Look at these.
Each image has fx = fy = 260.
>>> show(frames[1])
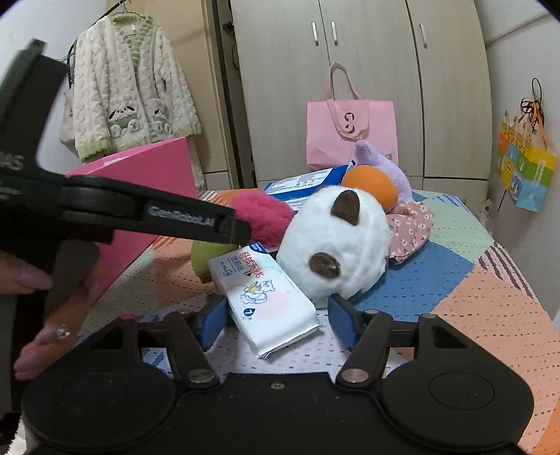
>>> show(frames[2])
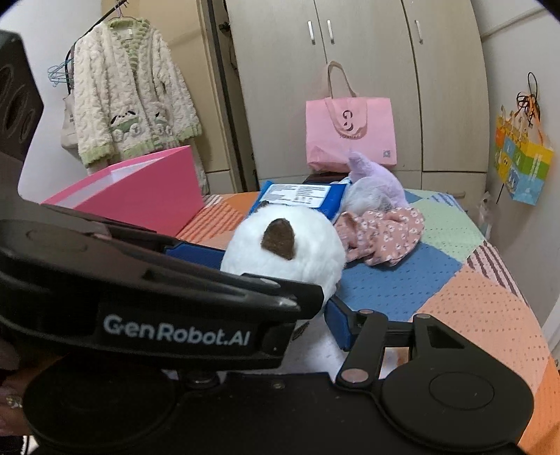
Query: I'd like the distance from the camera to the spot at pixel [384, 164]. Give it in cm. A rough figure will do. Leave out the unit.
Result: 80
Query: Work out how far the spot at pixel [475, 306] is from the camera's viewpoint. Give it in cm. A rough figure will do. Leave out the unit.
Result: 16
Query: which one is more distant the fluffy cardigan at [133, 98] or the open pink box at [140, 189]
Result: fluffy cardigan
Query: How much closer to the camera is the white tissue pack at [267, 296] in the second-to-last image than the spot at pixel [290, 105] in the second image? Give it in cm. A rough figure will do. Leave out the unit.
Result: 77
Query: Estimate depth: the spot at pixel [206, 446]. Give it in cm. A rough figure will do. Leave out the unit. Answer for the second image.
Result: 4
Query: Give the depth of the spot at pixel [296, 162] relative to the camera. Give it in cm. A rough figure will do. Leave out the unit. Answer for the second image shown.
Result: 104
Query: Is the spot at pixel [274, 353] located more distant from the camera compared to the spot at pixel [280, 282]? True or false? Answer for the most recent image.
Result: False
